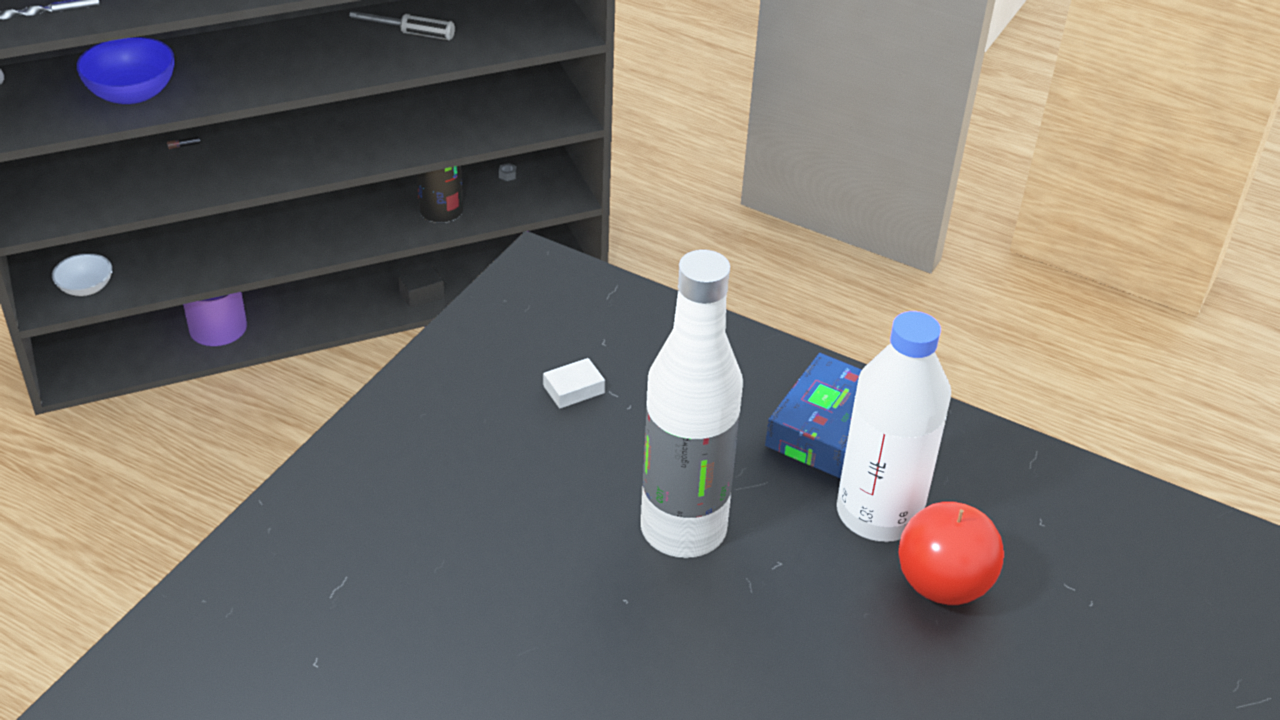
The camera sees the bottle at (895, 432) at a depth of 1.02 meters.
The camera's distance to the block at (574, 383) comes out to 1.18 meters.
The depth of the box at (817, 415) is 1.14 meters.
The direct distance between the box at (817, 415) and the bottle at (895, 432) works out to 0.12 meters.
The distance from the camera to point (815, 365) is 1.18 meters.
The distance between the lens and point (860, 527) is 1.09 meters.
